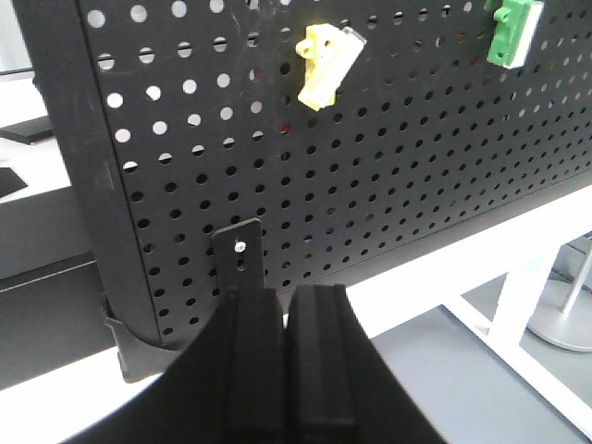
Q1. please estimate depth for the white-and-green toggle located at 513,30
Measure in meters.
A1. 0.258

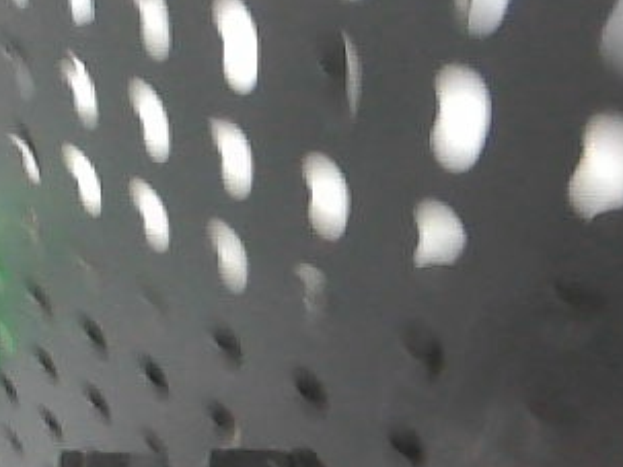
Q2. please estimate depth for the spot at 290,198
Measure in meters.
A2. 0.151

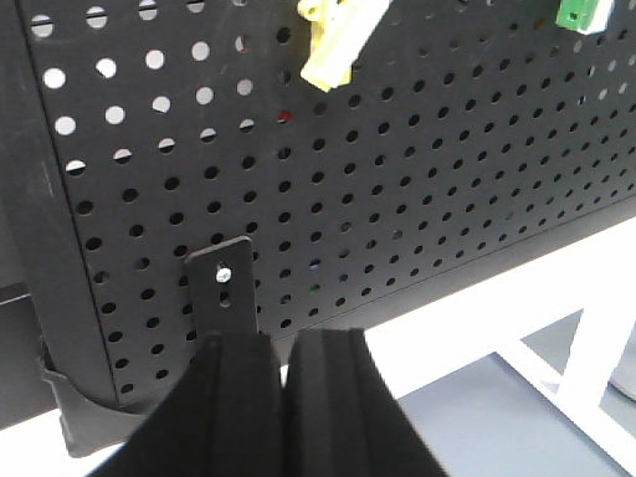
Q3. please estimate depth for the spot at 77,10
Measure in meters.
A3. 0.178

